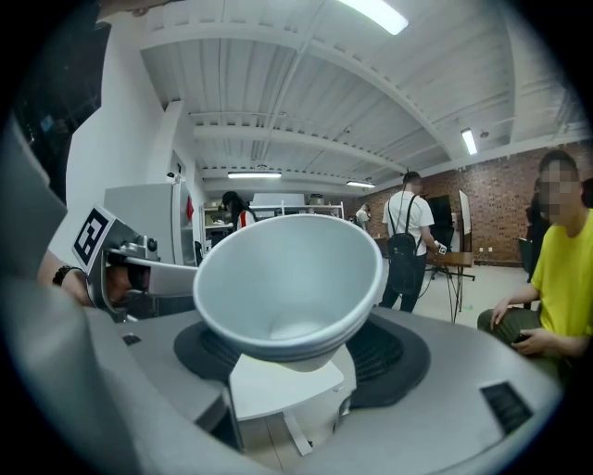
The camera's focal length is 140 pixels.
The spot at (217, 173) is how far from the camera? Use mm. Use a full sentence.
Seen from the camera, the spot at (217, 173) lies at a depth of 3189 millimetres.

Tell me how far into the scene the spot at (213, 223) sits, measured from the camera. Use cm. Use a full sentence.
From the viewpoint of this photo, the spot at (213, 223) is 314.3 centimetres away.

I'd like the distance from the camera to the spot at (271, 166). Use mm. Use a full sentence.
The spot at (271, 166) is at a depth of 3475 millimetres.

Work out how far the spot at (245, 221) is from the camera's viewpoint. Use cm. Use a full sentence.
In this image, the depth of the spot at (245, 221) is roughly 133.8 centimetres.

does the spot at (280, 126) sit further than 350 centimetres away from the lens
no

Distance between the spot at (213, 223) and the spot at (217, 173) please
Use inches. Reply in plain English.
Straight-line distance, the spot at (213, 223) to the spot at (217, 173): 52.2 inches.

